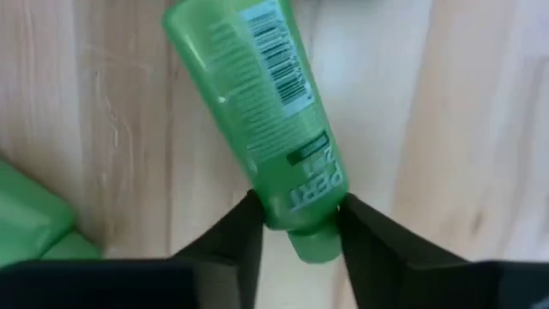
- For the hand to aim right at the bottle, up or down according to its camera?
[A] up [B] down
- A
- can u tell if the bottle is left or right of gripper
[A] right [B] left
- B
